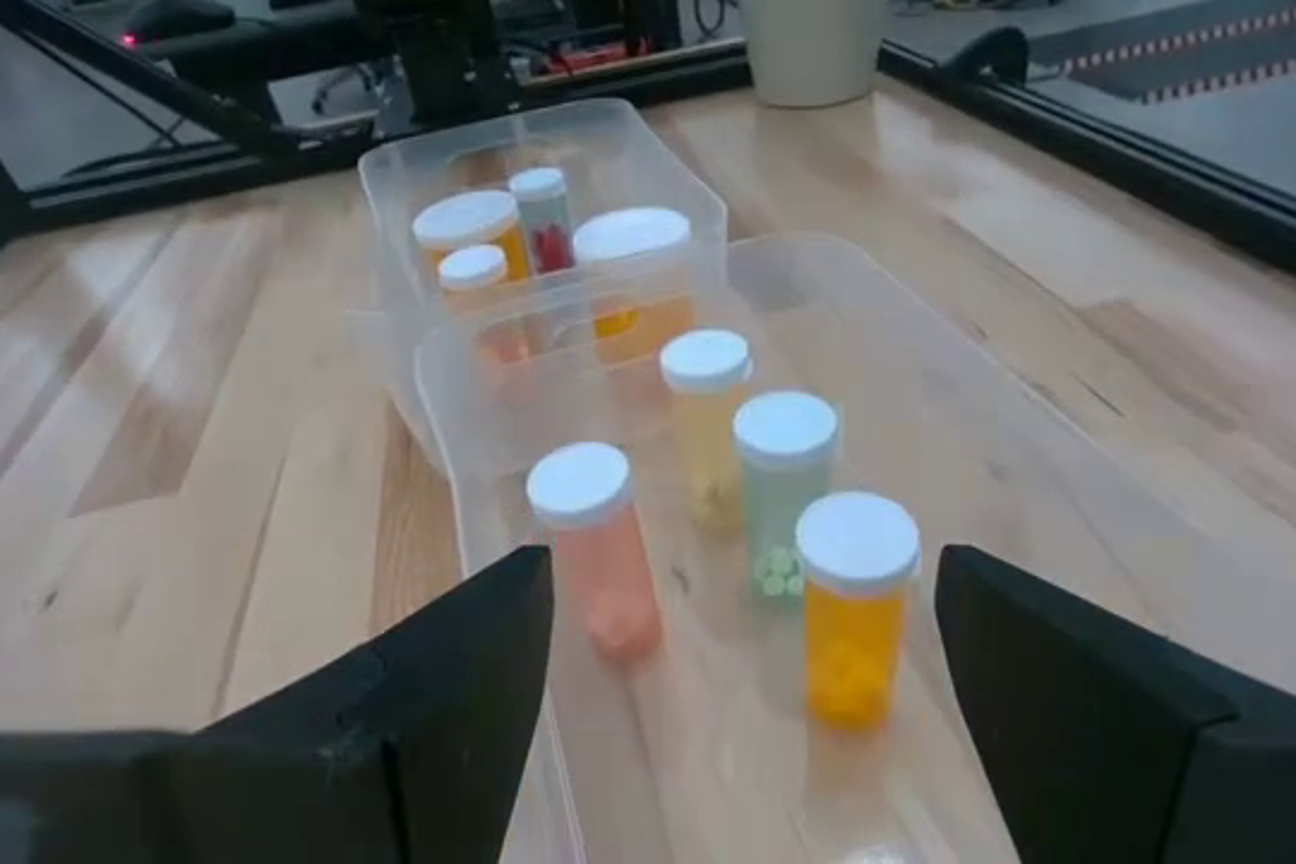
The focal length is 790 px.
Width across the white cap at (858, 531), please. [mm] 27
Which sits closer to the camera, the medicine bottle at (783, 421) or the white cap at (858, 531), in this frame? white cap
